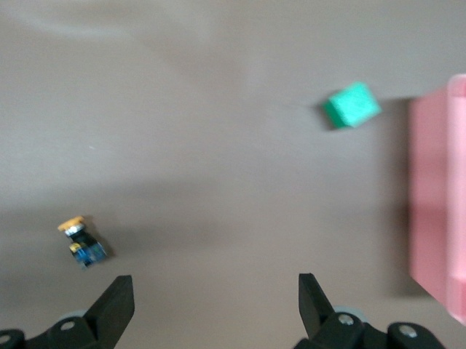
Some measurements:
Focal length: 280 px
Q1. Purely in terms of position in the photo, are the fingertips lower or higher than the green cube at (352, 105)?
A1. lower

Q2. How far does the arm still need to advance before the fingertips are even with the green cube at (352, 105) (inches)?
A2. 9.6 inches

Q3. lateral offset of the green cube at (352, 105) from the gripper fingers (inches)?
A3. 7.0 inches to the right

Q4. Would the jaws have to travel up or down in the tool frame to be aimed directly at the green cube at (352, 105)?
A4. up

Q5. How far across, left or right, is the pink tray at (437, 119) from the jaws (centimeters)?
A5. 28.9 centimeters to the right

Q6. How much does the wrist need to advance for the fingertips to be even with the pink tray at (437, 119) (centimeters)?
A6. 22.7 centimeters

